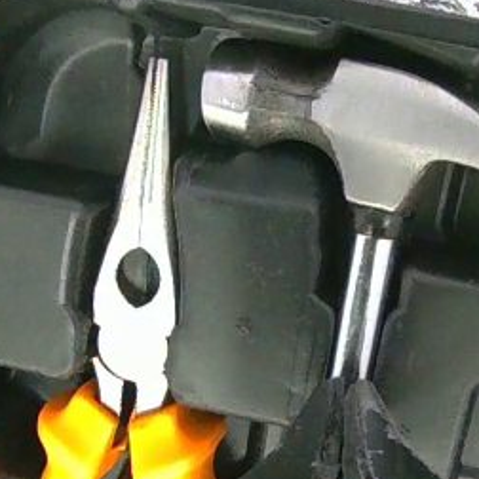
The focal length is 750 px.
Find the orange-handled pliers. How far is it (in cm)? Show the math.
Position in the image: (120, 413)
Edge pixels: (130, 467), (143, 89)
Size in the image = √((143 − 130)² + (467 − 89)²) = 378 px
Actual size ≈ 8.3 cm
Depth = focal length × actual size / size in the image = 750 × 8.3 / 378 = 16.5 cm
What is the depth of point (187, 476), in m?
0.160
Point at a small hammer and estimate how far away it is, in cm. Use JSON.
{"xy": [383, 122], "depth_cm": 13.1}
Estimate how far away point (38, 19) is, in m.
0.143
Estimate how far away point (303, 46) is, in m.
0.132
